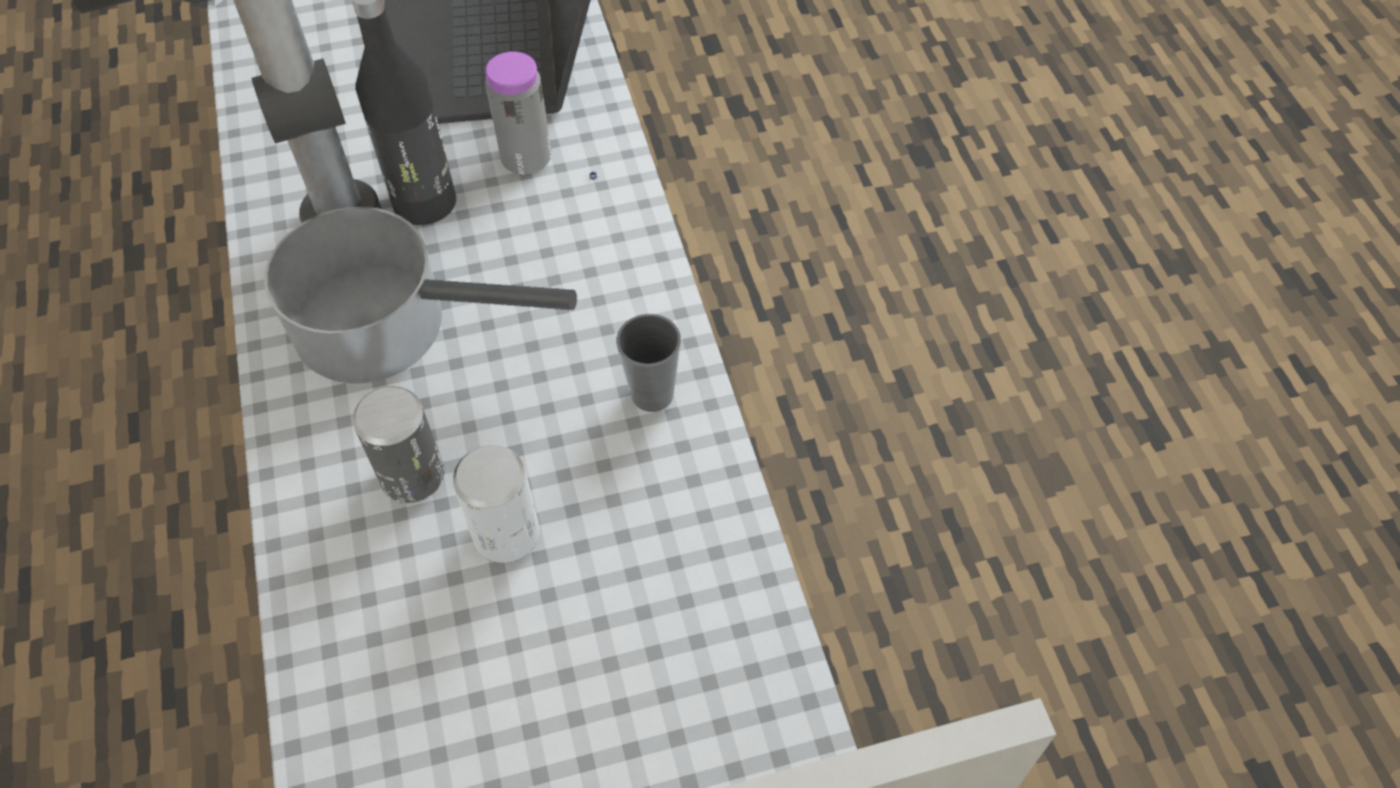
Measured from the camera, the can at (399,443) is 1.2 m away.
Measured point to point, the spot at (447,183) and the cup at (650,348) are 0.3 m apart.
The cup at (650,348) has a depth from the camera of 1.3 m.
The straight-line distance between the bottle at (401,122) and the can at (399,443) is 0.4 m.
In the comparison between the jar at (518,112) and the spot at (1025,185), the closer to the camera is the jar at (518,112).
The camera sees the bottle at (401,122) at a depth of 1.3 m.
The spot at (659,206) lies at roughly 1.5 m from the camera.
